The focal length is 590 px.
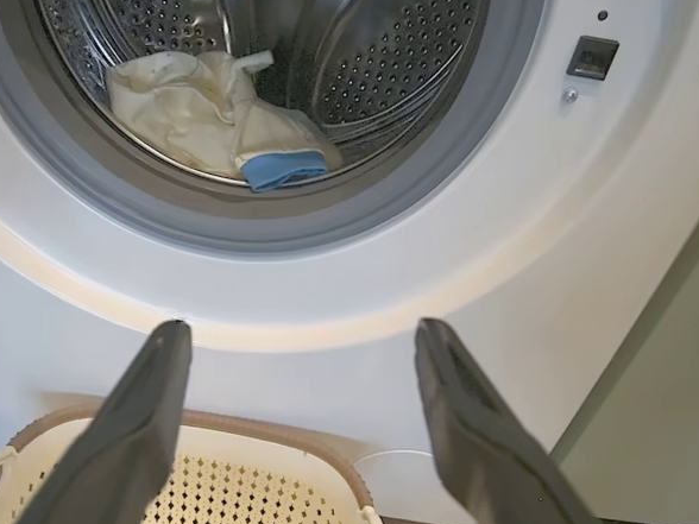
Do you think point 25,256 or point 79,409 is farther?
point 79,409

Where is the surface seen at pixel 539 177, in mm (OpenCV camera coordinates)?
(111, -50, 352)

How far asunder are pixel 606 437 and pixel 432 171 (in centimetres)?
27.2

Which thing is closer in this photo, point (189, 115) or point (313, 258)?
point (313, 258)

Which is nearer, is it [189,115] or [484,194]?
[484,194]

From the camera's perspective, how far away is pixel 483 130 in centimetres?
34.2

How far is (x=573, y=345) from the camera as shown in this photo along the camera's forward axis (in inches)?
16.37

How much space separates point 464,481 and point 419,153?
287mm

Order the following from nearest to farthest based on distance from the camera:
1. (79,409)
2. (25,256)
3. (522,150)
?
(522,150)
(25,256)
(79,409)

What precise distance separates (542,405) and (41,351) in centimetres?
39.1

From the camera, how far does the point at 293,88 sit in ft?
1.870

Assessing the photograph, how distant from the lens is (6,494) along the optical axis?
0.425 metres

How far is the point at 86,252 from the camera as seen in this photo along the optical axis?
1.316 feet

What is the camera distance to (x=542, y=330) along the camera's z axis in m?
0.409

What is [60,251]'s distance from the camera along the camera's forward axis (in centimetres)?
40.0

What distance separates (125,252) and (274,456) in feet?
0.690

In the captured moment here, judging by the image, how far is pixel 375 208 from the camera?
0.377 meters

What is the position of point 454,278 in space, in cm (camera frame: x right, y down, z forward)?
(6.9, 1.2, 39.6)

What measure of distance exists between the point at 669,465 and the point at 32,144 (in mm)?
539

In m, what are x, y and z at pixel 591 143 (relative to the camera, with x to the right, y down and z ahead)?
(0.135, -0.067, 0.336)

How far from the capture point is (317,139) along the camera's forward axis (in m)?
0.510

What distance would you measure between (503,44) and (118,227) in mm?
268

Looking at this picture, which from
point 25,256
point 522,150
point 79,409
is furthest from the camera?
point 79,409
